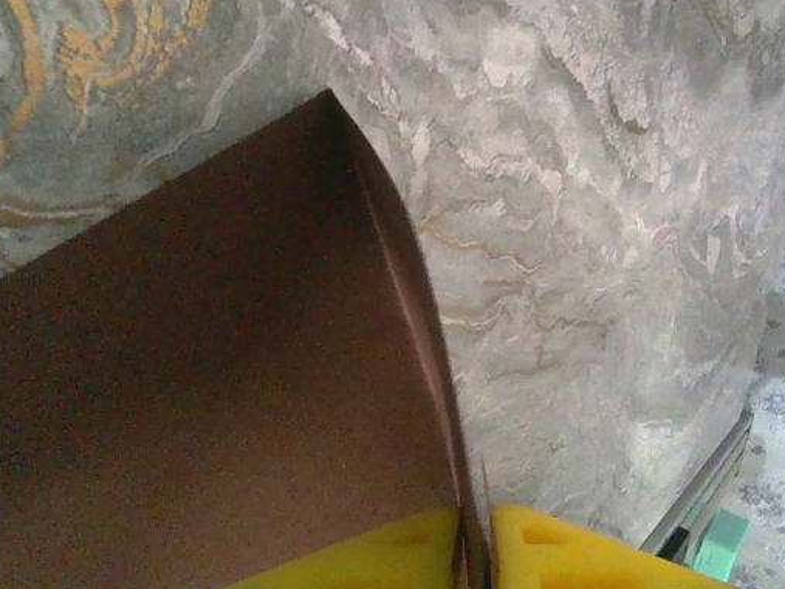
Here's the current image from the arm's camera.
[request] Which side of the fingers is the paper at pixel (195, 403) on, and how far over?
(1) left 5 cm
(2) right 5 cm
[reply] (1)
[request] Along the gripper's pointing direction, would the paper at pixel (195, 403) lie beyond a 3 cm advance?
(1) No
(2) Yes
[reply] (1)
